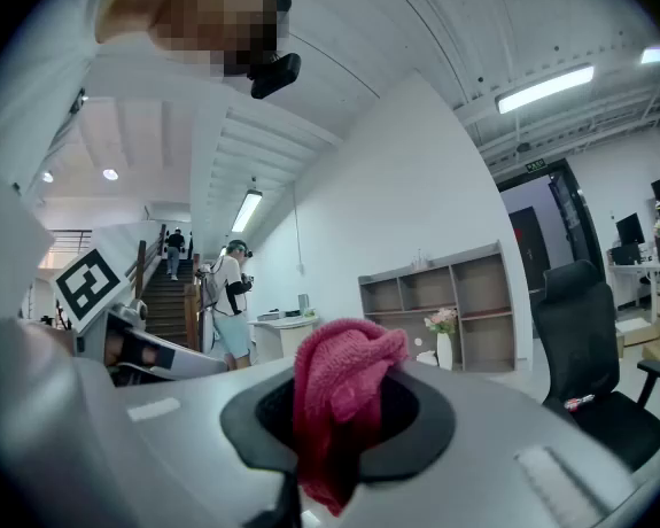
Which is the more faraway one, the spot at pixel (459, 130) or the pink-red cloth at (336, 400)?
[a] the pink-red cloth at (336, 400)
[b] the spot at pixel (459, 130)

[b]

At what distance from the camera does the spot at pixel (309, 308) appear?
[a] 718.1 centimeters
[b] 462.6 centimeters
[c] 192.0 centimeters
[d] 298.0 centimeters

[c]

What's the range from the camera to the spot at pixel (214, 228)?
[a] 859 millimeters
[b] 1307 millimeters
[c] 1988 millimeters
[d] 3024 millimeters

[d]

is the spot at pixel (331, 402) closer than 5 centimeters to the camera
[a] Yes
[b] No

[b]

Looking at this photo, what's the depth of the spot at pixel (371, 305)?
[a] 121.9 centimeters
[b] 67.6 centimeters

[a]

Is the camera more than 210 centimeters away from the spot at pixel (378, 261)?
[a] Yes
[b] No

[b]

